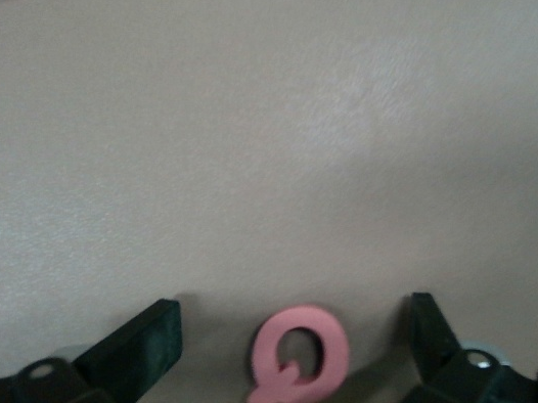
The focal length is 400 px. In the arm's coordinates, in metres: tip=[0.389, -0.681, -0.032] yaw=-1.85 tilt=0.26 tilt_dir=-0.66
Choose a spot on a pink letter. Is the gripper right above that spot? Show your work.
Pink letter: pixel (299, 354)
Where the gripper would land: (294, 311)
Offset right in the picture ≈ 0.001 m
Offset up in the picture ≈ -0.010 m
Picture right, in the arm's axes = (cos(yaw), sin(yaw)) = (cos(-1.85), sin(-1.85)) = (-0.276, -0.961)
Picture up, in the arm's axes = (-sin(yaw), cos(yaw)) = (0.961, -0.276)
Move = offset right * picture right + offset up * picture up = 0.001 * (-0.276, -0.961) + (-0.010) * (0.961, -0.276) = (-0.010, 0.002) m
Goal = tip + move = (0.389, -0.681) + (-0.010, 0.002) = (0.379, -0.679) m
Distance to move = sqrt((-0.010)^2 + 0.002^2) = 0.010 m
Lined up (within 0.02 m)? 0.010 < 0.02, so yes
